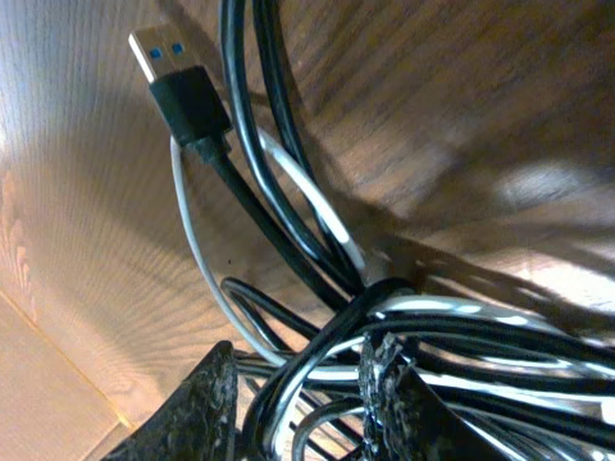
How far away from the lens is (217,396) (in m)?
0.077

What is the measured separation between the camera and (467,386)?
0.110 meters

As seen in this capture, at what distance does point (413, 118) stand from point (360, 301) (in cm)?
4.9

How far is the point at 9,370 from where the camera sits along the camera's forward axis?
758 mm

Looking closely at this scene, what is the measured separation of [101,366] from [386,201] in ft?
1.993

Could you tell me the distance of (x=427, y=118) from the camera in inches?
3.30

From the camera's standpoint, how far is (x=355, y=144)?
9.8 centimetres

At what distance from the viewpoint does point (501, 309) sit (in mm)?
101

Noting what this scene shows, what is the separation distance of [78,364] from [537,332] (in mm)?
817

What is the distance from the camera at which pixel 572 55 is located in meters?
0.065

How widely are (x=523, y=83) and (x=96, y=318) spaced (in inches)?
16.61

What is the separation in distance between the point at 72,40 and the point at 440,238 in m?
0.137

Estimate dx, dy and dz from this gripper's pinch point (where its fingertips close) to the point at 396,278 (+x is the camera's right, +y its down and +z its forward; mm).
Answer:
(28, -22, 18)

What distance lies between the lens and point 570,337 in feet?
0.295

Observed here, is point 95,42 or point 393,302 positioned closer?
point 393,302

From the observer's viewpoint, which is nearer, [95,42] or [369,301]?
[369,301]

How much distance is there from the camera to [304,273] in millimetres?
114

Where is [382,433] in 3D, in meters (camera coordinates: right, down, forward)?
(0.015, 0.041, 0.084)

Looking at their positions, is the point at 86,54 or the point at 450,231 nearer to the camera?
the point at 450,231

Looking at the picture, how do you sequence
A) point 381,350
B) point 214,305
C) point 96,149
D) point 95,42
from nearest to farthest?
point 381,350, point 95,42, point 96,149, point 214,305

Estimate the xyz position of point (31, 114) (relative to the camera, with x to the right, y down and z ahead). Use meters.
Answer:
(-0.136, -0.057, 0.197)

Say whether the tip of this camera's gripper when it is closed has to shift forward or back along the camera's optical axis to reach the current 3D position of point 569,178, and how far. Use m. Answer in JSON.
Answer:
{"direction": "back", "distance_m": 0.019}

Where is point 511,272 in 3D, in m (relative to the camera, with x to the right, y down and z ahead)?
(0.045, 0.009, 0.094)

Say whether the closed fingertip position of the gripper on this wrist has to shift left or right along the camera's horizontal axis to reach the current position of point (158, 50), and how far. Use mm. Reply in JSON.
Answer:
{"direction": "left", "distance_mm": 31}

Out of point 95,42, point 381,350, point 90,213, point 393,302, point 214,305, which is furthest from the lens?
point 90,213

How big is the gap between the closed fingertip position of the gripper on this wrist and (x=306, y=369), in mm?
17

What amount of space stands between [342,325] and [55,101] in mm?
156
